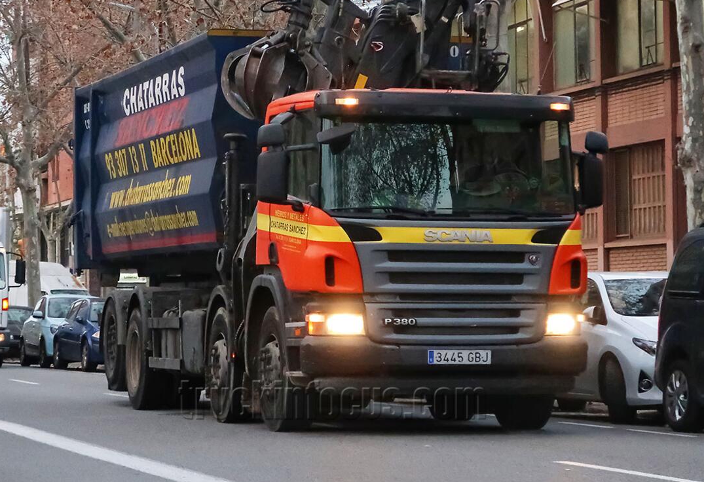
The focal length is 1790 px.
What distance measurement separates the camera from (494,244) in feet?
46.9

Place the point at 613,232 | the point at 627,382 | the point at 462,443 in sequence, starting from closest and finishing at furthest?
the point at 462,443 → the point at 627,382 → the point at 613,232

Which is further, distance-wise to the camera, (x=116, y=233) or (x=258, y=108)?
(x=116, y=233)

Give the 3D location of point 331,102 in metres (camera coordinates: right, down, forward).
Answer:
(-0.16, -1.11, 14.32)

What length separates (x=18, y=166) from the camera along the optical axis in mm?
53657

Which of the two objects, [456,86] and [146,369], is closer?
[456,86]

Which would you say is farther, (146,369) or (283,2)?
(146,369)

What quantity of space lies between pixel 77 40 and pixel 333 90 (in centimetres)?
3286

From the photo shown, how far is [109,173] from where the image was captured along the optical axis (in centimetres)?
2056

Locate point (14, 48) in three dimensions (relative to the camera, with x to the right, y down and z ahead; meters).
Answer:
(-9.58, -5.46, 50.75)

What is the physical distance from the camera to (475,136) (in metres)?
14.5

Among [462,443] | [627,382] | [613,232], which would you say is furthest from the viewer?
[613,232]

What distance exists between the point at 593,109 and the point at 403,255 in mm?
20957

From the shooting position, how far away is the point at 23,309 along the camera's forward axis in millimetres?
43310

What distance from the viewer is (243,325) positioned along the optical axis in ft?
52.1

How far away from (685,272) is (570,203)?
218cm

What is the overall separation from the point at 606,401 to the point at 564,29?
19.1 metres

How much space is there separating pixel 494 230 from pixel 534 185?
607mm

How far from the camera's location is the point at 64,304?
38669mm

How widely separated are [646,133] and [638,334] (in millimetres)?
14923

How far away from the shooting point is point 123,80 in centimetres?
2005

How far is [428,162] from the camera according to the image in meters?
14.4

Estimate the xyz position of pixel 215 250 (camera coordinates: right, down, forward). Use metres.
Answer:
(-1.30, 0.09, 16.97)
